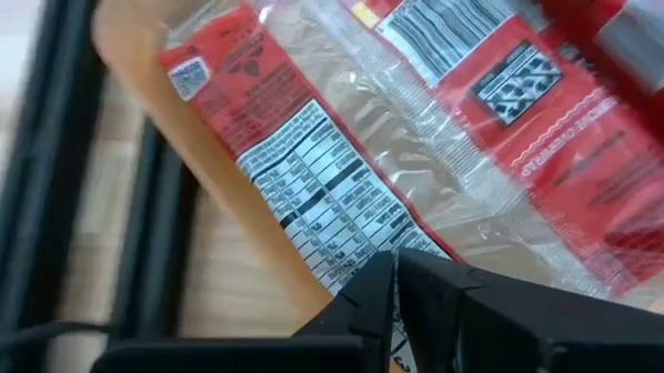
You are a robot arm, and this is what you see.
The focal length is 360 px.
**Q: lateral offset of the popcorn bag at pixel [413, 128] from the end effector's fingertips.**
0.008 m to the right, more or less.

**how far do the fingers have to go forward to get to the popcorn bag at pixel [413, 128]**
It's 0.022 m.

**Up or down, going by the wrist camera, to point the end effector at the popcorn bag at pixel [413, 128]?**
Should be up.

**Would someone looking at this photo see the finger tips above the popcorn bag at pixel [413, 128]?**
No.

